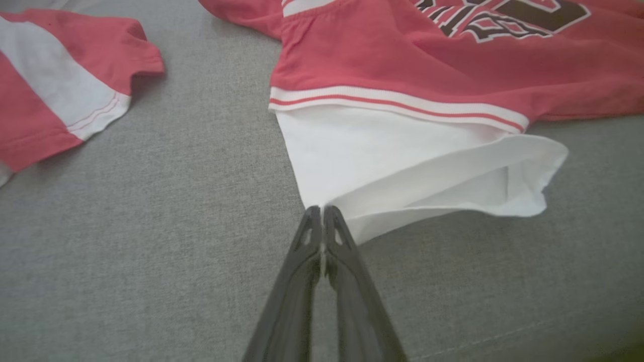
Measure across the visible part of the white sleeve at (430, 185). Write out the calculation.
True size: about 13.8 cm
Edges: (292, 167), (545, 201)
Apparent size = sqrt((545 - 292)^2 + (201 - 167)^2) = 255 px
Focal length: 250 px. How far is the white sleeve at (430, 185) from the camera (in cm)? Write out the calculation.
Depth = focal length * true size / apparent size = 250 * 13.8 / 255 = 13.5 cm
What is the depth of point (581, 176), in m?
0.143
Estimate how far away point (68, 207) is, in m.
0.136
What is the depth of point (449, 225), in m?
0.132
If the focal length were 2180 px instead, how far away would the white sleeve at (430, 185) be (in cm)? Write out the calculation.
Depth = focal length * true size / apparent size = 2180 * 13.8 / 255 = 118.0 cm
